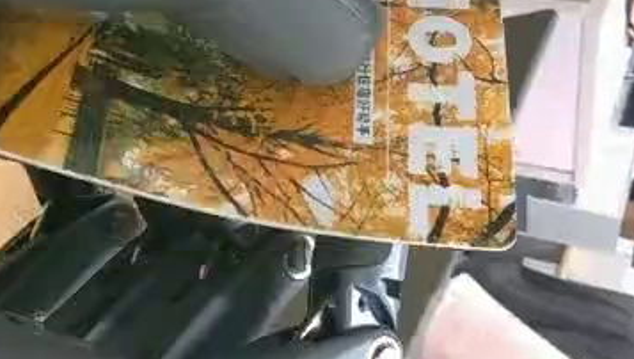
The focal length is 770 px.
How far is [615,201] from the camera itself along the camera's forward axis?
5.158 m

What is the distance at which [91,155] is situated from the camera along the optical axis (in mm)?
114

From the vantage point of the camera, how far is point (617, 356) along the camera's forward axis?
1.913 meters

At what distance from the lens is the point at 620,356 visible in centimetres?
191.2

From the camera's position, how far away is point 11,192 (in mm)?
425

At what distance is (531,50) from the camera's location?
0.450 metres
